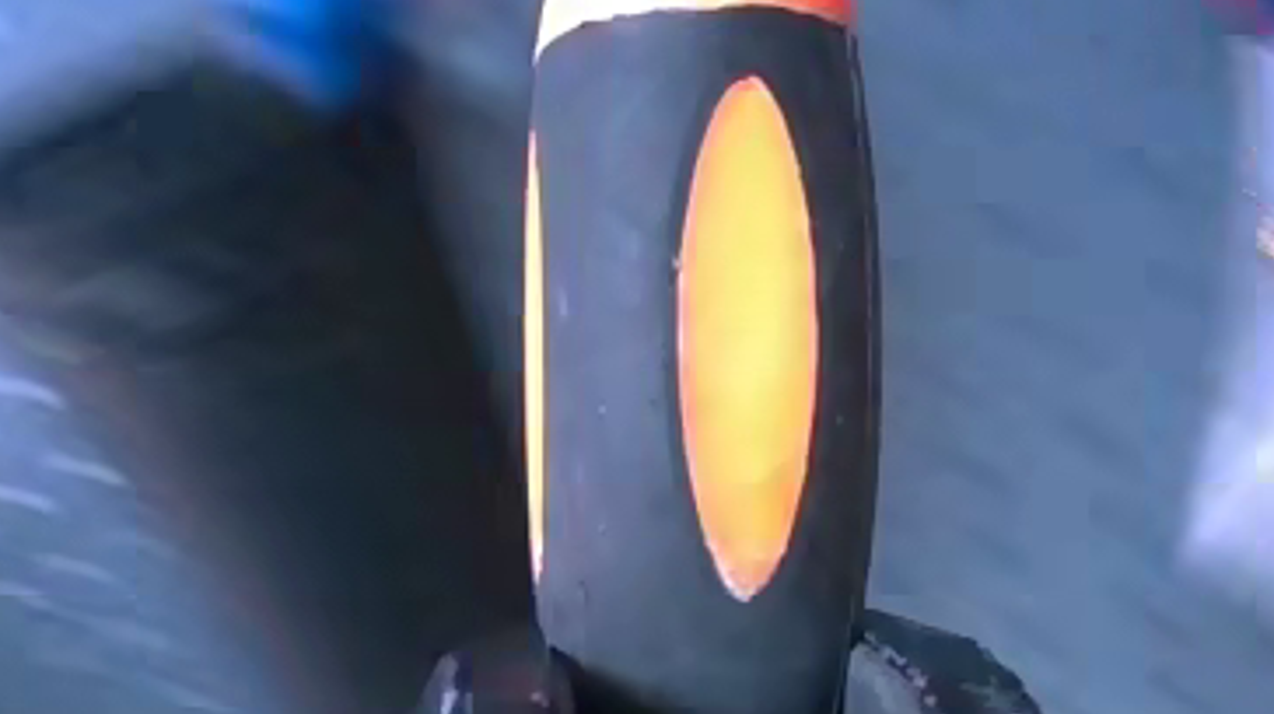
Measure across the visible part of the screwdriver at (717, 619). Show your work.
Actual span: about 2.1 cm
Edges: (540, 619), (855, 619)
Span in pixels = 855 - 540 = 315 px
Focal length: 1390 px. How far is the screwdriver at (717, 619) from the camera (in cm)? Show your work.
Distance = focal length * actual span / span in pixels = 1390 * 2.1 / 315 = 9.3 cm
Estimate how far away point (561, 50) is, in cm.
9.2
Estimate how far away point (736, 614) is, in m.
0.091
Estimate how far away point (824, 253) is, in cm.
8.9
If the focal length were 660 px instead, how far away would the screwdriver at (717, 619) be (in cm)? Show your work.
Distance = focal length * actual span / span in pixels = 660 * 2.1 / 315 = 4.4 cm
